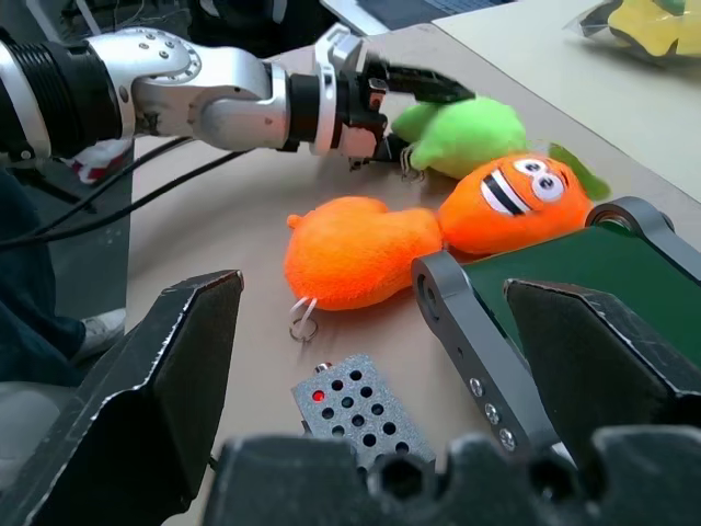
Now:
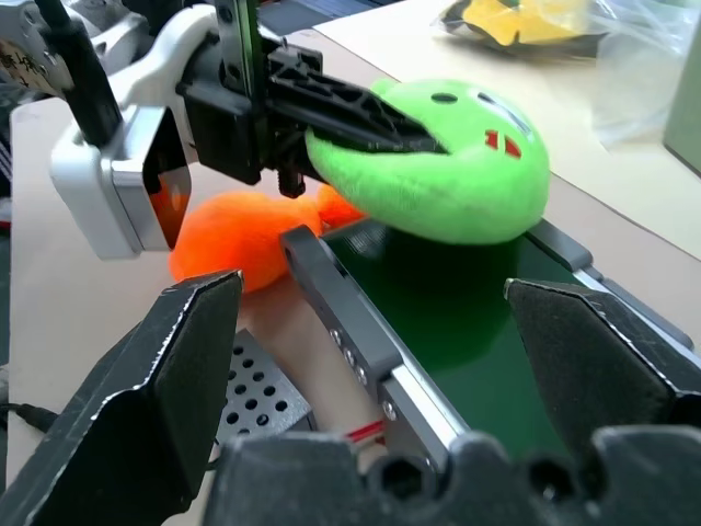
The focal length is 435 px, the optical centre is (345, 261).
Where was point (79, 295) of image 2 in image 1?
hidden
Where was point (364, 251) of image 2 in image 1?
hidden
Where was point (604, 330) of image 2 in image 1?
on the gripper
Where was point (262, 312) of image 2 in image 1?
[374, 331]
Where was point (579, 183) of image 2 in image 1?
out of view
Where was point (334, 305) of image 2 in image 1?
[481, 351]
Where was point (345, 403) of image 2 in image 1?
hidden
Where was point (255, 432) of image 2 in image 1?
hidden
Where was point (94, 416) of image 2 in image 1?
on the gripper
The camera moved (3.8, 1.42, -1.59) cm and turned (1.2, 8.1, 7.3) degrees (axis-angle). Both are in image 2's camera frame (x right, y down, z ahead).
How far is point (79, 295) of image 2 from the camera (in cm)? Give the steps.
Match in image 1: hidden, so can't triangulate
Depth ≈ 28.7 cm
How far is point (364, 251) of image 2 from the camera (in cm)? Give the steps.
Match in image 1: hidden, so can't triangulate
Depth ≈ 21.4 cm
